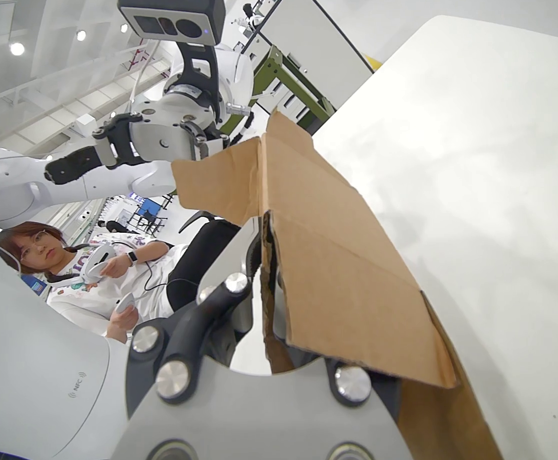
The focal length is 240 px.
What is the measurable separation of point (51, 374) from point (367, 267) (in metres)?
0.504

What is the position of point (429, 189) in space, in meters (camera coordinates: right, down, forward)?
(0.170, -0.046, 0.260)

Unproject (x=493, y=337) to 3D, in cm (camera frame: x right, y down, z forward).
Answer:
(15.7, 7.9, 16.8)

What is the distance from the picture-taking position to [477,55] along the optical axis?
0.269 meters

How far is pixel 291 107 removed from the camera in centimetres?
144.2

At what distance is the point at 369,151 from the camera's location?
369 mm

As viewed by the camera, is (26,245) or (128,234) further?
(128,234)

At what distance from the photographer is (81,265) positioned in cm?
86.3

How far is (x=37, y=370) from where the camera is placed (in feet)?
1.082

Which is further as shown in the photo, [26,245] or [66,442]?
[26,245]

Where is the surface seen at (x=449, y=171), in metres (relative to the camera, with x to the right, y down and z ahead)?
(0.186, -0.064, 0.249)

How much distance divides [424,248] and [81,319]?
1.070 metres

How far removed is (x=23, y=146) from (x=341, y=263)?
574.6 centimetres

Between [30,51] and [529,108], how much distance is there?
5883 mm

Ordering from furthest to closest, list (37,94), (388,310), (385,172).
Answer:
(37,94)
(385,172)
(388,310)

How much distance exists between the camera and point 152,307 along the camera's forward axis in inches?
34.00

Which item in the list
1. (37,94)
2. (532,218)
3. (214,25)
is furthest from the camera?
(37,94)

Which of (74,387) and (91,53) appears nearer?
(74,387)

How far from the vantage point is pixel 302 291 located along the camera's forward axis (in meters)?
0.069

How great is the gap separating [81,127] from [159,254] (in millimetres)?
5068

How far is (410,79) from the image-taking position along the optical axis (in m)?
0.355

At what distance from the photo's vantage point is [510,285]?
0.172 meters

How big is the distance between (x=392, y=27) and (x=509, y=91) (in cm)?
181.0
